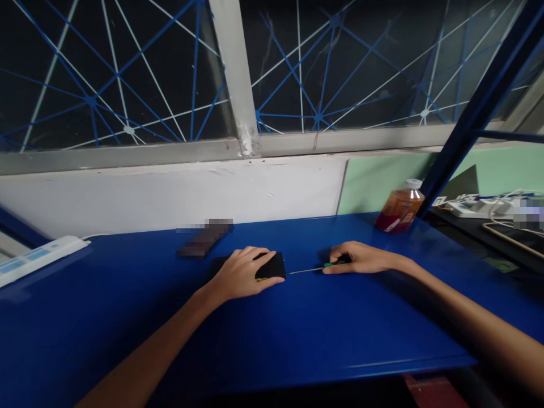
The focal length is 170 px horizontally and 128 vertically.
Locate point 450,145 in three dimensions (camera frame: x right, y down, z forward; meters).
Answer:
(0.413, -0.178, 0.391)

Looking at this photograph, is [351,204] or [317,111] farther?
[351,204]

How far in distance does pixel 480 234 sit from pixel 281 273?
537 millimetres

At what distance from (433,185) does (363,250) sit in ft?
1.192

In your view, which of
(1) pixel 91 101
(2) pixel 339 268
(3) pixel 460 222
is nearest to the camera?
(2) pixel 339 268

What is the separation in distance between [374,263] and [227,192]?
374 mm

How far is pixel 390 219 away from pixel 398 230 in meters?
0.055

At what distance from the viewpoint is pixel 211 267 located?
1.257 feet

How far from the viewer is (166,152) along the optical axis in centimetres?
46.0

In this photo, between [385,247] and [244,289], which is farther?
[385,247]

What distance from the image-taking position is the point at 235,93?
0.371 m

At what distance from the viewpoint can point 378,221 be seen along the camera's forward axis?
18.12 inches

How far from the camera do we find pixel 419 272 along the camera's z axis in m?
0.265

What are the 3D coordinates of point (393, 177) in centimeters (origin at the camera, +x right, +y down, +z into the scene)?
(33.8, -9.7, 47.7)

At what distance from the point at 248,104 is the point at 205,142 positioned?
161 millimetres

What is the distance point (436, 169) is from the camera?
0.438 m

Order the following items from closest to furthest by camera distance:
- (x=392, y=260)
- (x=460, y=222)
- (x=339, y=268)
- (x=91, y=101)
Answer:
(x=392, y=260)
(x=339, y=268)
(x=91, y=101)
(x=460, y=222)

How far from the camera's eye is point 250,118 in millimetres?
410

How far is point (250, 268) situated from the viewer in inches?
12.30

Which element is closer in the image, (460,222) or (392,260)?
(392,260)

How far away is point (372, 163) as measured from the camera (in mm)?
440

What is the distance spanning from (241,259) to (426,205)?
57.5 centimetres

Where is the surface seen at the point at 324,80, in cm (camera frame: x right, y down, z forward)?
(12.6, -39.2, 40.5)
